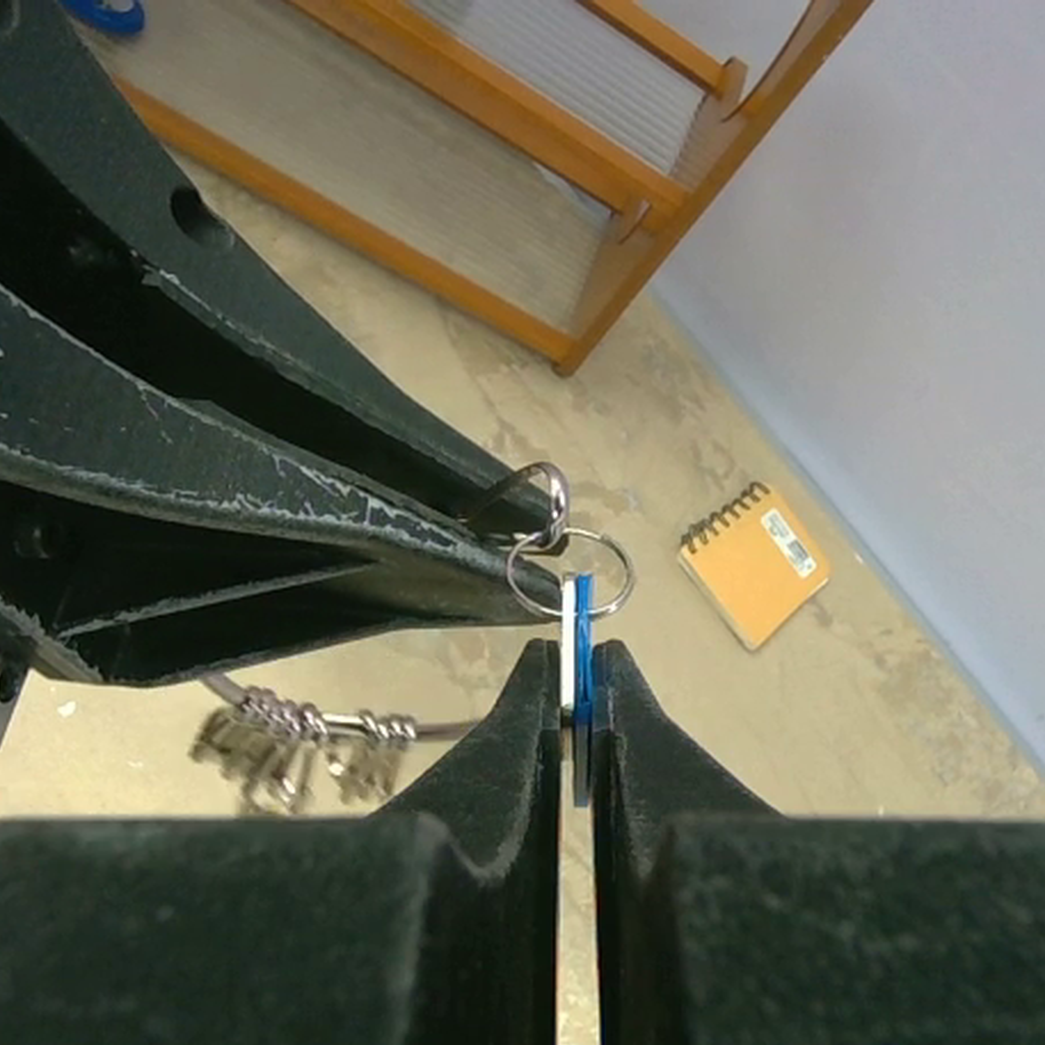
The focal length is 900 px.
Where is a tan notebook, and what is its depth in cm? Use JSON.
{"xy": [748, 554], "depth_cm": 59.9}
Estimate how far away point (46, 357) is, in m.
0.10
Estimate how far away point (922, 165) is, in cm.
54.2
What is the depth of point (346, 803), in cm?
42.7
